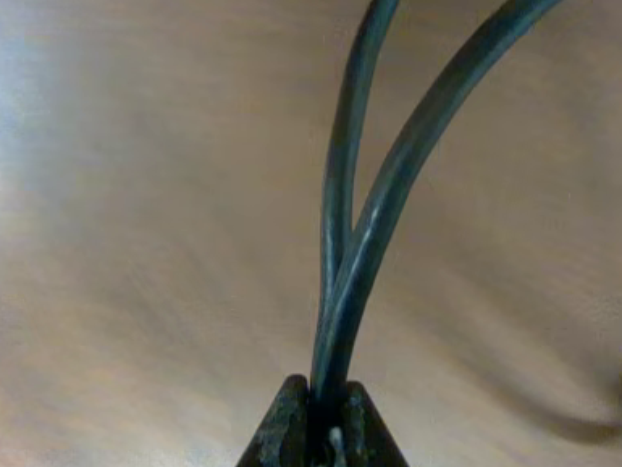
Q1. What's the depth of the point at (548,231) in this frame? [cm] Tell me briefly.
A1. 16.8 centimeters from the camera.

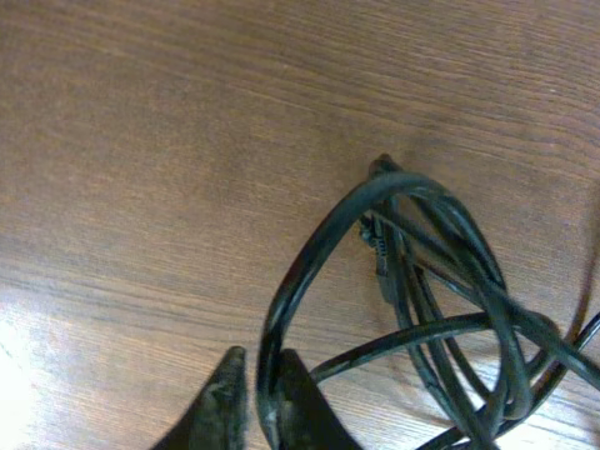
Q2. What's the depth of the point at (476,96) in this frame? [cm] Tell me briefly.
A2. 26.0 centimeters from the camera.

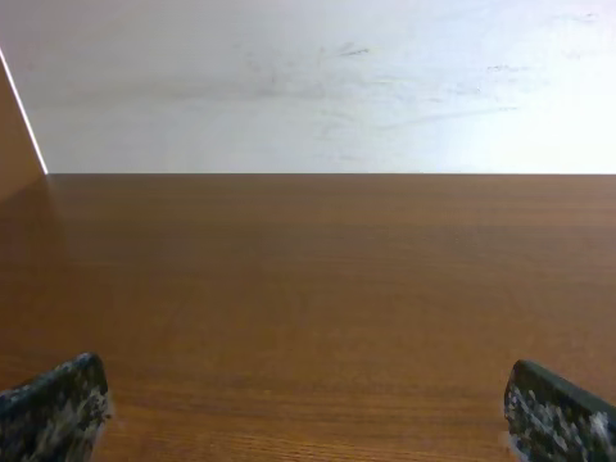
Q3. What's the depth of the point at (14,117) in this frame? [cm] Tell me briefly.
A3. 65.3 centimeters from the camera.

